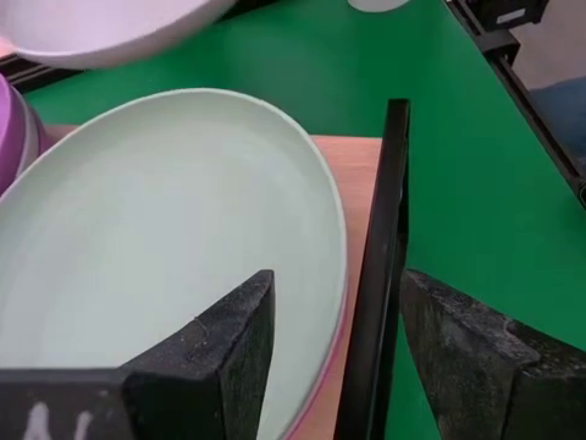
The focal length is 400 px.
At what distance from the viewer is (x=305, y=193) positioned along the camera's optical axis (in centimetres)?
17.4

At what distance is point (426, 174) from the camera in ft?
1.220

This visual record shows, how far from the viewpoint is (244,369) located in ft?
0.243

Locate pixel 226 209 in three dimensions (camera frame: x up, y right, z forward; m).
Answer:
(0.005, -0.034, 0.205)

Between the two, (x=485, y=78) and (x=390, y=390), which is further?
(x=485, y=78)

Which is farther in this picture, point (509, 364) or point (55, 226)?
point (55, 226)

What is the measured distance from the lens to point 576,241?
31.4 cm

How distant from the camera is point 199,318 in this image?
77 mm

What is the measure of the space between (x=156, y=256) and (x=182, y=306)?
3.3 cm

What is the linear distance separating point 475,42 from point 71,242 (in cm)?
43.6

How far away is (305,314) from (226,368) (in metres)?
0.093

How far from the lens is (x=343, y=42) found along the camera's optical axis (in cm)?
47.3

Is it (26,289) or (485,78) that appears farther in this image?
(485,78)

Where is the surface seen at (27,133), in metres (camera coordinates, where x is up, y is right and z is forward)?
(0.052, -0.160, 0.241)

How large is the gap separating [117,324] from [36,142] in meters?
0.134

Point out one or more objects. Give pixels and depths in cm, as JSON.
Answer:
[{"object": "frame bar", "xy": [380, 246], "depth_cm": 17.1}]

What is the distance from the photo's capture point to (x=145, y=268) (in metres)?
0.207

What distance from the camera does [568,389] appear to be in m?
0.047
